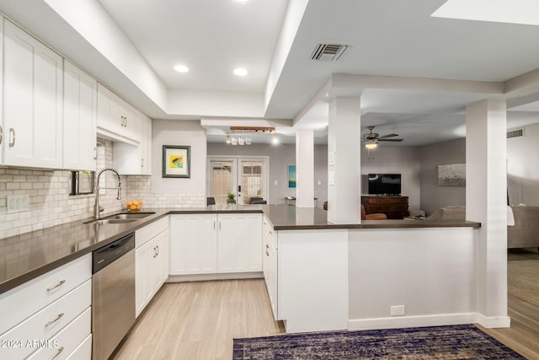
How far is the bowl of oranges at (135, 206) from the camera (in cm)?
330.1
